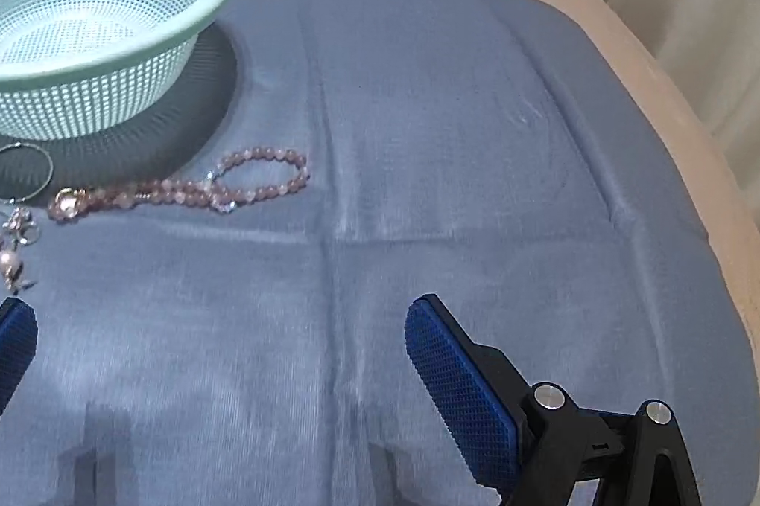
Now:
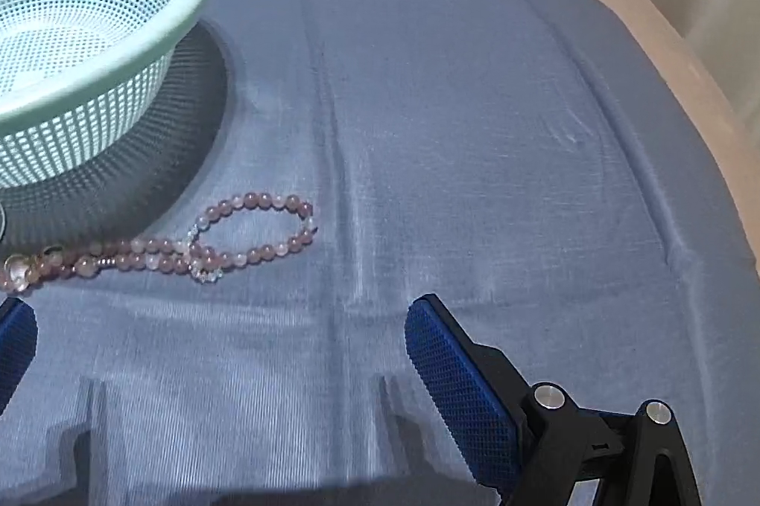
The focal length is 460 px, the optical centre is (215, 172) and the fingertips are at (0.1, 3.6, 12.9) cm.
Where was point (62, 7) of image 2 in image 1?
[94, 2]
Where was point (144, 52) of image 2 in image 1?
[175, 34]
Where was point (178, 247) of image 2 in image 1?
[200, 186]
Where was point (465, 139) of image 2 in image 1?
[432, 115]
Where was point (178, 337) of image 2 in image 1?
[202, 252]
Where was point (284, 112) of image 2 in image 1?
[283, 90]
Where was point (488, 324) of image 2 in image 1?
[449, 252]
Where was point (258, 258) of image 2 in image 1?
[264, 195]
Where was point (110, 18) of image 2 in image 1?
[139, 14]
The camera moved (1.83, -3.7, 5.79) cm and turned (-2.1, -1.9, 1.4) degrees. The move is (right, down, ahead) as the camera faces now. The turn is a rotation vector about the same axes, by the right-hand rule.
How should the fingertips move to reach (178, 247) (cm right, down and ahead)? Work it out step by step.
Match in image 1: (200, 186)
Lens distortion: small
Without the rotation = (200, 186) rotated by (2.1, 1.9, -1.4) degrees = (215, 169)
Disparity in y = 169 - 247 = -78 px
Pixels from centre = 169 - 172 = -3 px
Depth = (focal length · move down - pixels from centre · move ahead) / disparity = (460 · (-3.7) - (-3) · 5.79) / (-78) = (-1702 - (-17.37)) / (-78) = -1684.63 / (-78) = 21.6 cm
Right of the camera = (x - centre x) · depth / focal length = (178 - 215) · 21.6 / 460 = -1.7 cm
Down from the camera = (y - centre y) · depth / focal length = (247 - 172) · 21.6 / 460 = 3.5 cm
Offset = (right, down, depth) - fingertips = (-1.7, 3.5, 21.6) - (0.1, 3.6, 12.9) = (-1.8, -0.1, 8.7) cm
If I closed now, would that point be between the fingertips? no
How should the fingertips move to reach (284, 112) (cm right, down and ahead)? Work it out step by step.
Match in image 1: (283, 90)
Lens distortion: small
Without the rotation = (283, 90) rotated by (2.1, 1.9, -1.4) degrees = (297, 70)
Disparity in y = 70 - 112 = -42 px
Pixels from centre = 70 - 172 = -102 px
Depth = (focal length · move down - pixels from centre · move ahead) / disparity = (460 · (-3.7) - (-102) · 5.79) / (-42) = (-1702 - (-590.58)) / (-42) = -1111.42 / (-42) = 26.5 cm
Right of the camera = (x - centre x) · depth / focal length = (284 - 215) · 26.5 / 460 = 4.0 cm
Down from the camera = (y - centre y) · depth / focal length = (112 - 172) · 26.5 / 460 = -3.5 cm
Offset = (right, down, depth) - fingertips = (4.0, -3.5, 26.5) - (0.1, 3.6, 12.9) = (3.9, -7.1, 13.6) cm
If I closed now, would that point be between the fingertips? no
